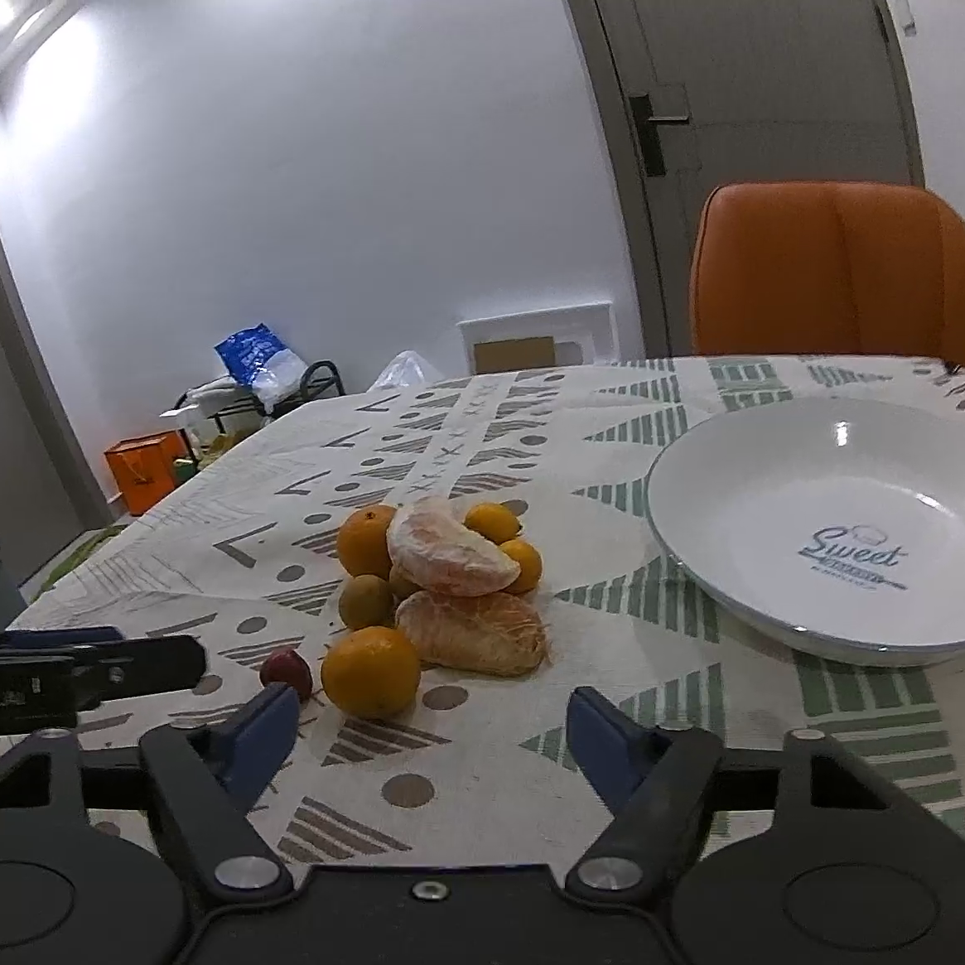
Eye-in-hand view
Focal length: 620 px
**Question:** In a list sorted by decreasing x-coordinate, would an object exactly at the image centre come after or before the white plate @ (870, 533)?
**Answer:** after

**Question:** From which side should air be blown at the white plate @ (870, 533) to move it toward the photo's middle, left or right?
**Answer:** right

